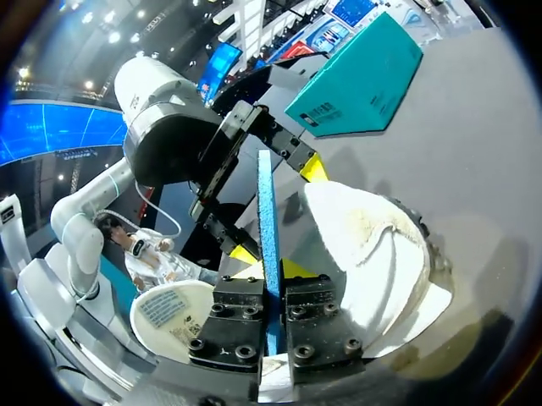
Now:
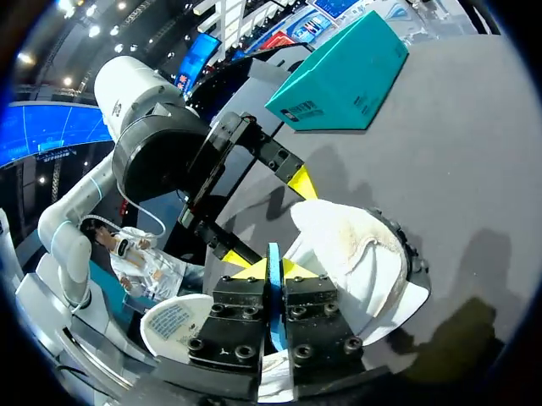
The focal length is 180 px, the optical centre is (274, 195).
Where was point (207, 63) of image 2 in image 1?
[229, 73]
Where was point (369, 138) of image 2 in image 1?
[387, 138]
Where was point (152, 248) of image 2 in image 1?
[168, 251]
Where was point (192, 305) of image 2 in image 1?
[189, 295]
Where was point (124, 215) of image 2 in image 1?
[142, 218]
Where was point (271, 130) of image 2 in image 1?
hidden
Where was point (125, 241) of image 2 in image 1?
[141, 242]
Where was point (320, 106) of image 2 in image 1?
[338, 108]
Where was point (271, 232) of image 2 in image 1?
[286, 237]
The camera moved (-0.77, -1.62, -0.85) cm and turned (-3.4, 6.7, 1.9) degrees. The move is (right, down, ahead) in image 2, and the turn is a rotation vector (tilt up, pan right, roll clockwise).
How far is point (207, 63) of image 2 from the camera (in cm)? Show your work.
Match in image 1: (229, 73)
Lens distortion: too large to triangulate
Estimated depth ≈ 468.1 cm
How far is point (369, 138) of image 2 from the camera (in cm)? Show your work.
Match in image 1: (387, 138)
Lens distortion: too large to triangulate
Estimated depth ≈ 25.4 cm
